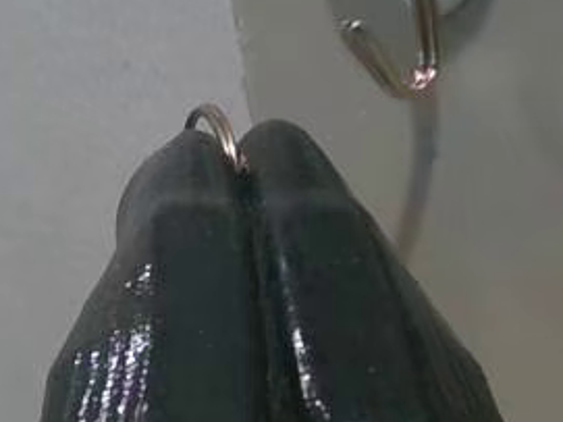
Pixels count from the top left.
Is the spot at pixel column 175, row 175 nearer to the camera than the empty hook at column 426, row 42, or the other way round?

The spot at pixel column 175, row 175.

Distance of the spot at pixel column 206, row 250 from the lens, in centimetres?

~7.1cm.

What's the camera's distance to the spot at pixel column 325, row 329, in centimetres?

~6.7cm.

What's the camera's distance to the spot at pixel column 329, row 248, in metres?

~0.073m.

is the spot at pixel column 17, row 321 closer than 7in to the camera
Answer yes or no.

No.

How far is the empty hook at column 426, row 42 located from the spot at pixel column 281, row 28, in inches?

~1.3in.

